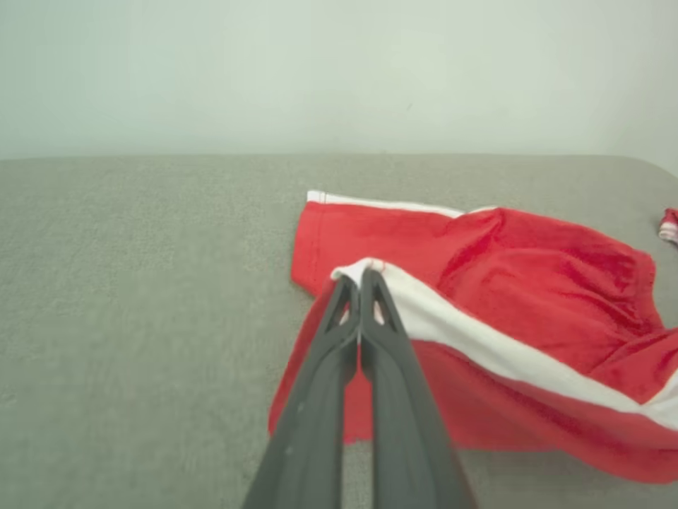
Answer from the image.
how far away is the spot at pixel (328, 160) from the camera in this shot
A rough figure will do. 39 cm.
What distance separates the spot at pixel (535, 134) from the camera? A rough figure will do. 62 cm.
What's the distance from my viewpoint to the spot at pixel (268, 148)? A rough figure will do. 54 cm.
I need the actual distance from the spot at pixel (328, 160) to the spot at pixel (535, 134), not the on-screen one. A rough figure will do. 46 cm.
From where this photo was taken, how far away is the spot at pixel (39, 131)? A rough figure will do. 46 cm.
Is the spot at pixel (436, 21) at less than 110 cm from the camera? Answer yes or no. Yes.
